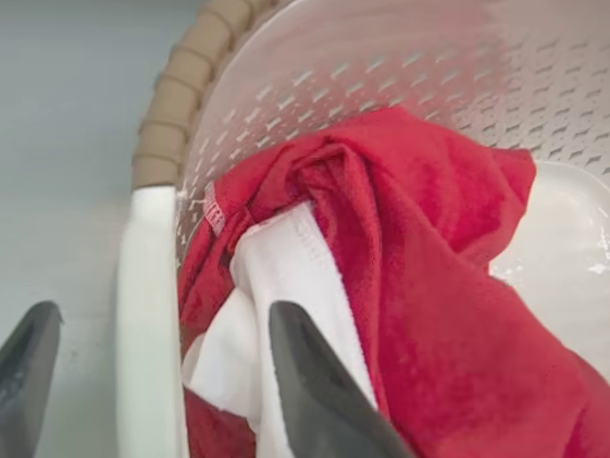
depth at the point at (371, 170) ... 15.5 cm
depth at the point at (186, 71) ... 12.2 cm
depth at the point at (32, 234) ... 21.8 cm
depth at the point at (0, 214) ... 21.3 cm
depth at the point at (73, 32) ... 23.3 cm
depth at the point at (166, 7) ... 25.2 cm
